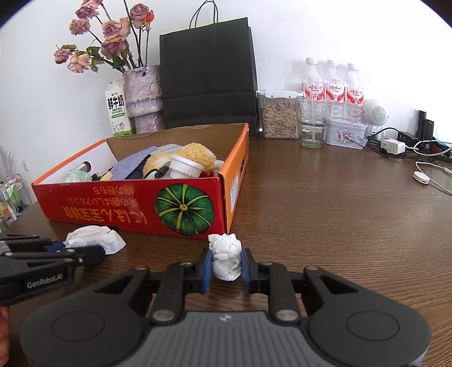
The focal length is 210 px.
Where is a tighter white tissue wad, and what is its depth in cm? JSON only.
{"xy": [226, 270], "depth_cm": 13.6}
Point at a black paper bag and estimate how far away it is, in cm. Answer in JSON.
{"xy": [208, 76], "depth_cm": 46.6}
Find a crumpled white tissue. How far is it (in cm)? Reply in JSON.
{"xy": [96, 238], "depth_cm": 18.7}
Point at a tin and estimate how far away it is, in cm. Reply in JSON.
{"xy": [346, 134], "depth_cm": 43.4}
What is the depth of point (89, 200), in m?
0.213
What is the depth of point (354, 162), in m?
0.367
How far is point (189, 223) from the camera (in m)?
0.203
